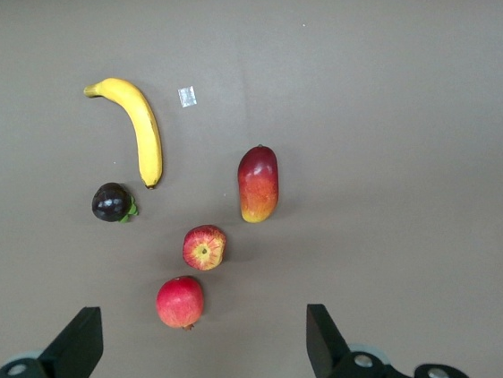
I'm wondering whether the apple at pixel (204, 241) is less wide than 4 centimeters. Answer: No.
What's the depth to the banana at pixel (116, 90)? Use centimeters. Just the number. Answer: 53.5
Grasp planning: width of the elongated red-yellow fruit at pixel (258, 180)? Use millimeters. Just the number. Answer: 59
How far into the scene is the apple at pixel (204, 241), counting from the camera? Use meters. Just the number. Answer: 0.536
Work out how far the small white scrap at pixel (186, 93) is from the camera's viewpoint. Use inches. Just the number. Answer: 21.9
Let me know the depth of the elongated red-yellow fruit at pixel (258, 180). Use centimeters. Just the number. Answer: 51.6
